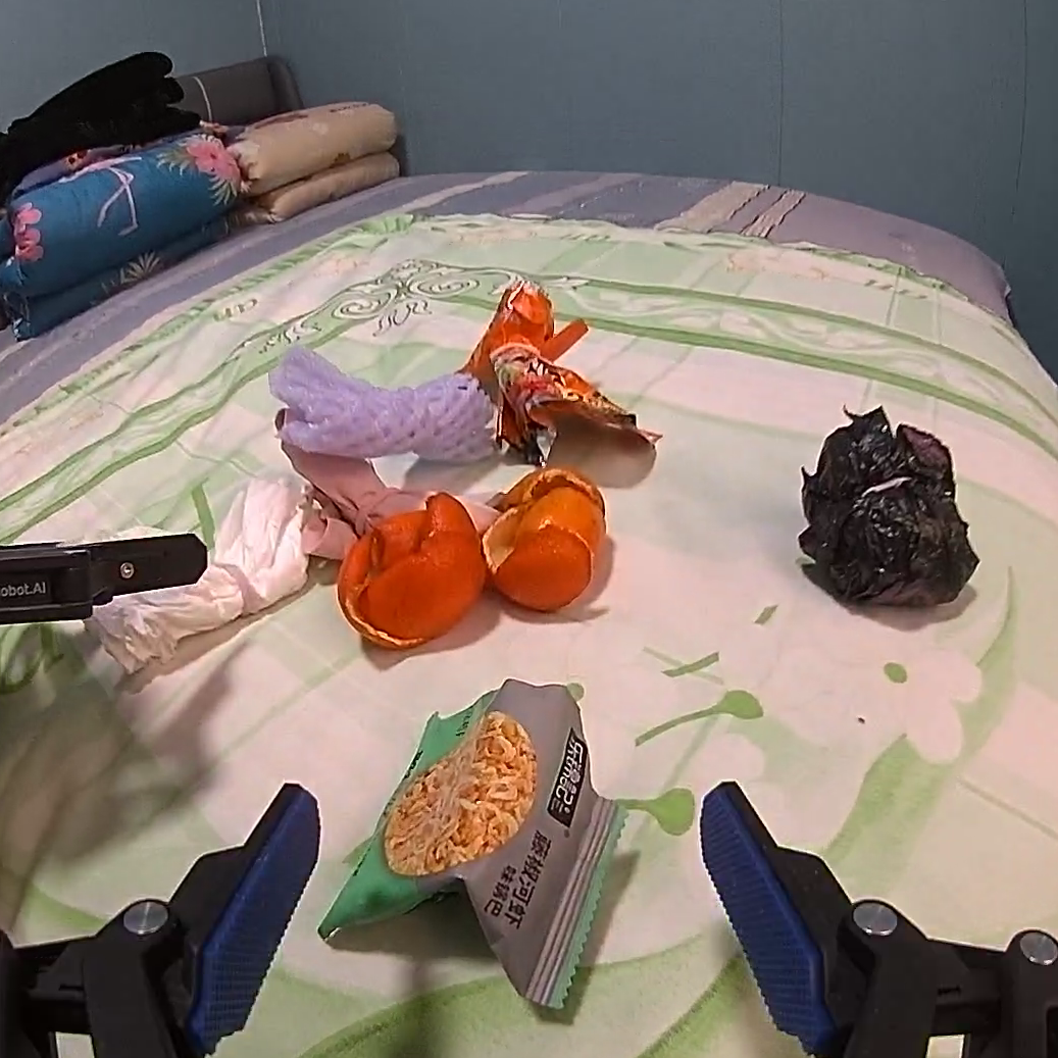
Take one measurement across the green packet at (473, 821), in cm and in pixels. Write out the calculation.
True size: about 5.9 cm
Opposite edges: (392, 796), (607, 862)
Size in the image = sqrt((607 - 392)^2 + (862 - 796)^2) = 225 px
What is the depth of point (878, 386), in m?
0.32
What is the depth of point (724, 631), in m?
0.22
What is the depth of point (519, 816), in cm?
13.8
